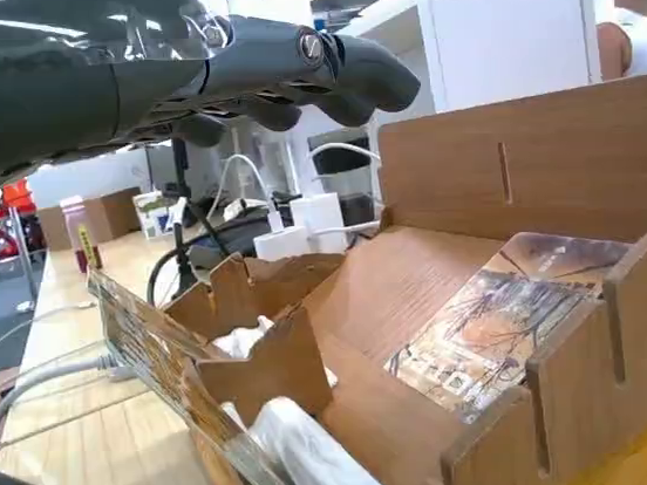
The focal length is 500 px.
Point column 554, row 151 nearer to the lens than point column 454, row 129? Yes
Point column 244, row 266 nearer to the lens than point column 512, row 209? No
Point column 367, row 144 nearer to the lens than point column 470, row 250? No
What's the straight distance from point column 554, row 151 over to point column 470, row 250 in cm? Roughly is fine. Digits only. 6
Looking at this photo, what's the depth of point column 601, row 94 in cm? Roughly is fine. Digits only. 18
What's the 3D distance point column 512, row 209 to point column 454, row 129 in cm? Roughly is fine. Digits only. 5
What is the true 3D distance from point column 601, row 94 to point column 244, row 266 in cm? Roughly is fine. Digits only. 18
